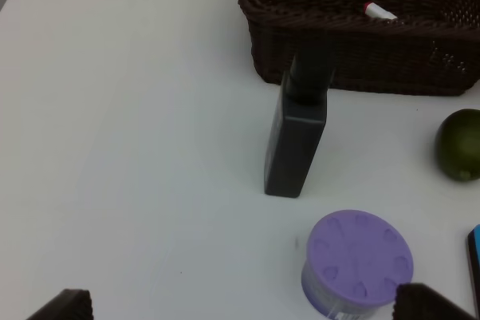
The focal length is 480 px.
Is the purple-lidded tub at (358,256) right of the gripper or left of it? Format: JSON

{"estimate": "right"}

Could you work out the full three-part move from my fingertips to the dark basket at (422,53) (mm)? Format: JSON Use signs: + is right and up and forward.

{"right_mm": 184, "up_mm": 7, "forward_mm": 378}

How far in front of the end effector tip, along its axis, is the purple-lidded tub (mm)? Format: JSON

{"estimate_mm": 198}

